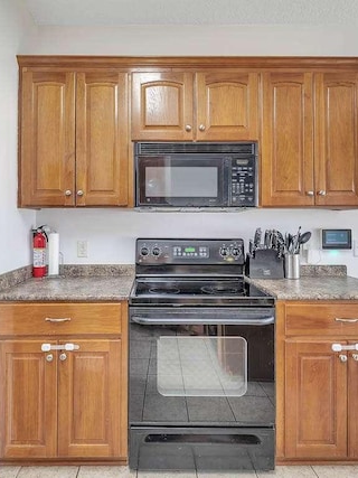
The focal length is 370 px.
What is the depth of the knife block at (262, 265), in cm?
235.5
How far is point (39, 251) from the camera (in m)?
2.38
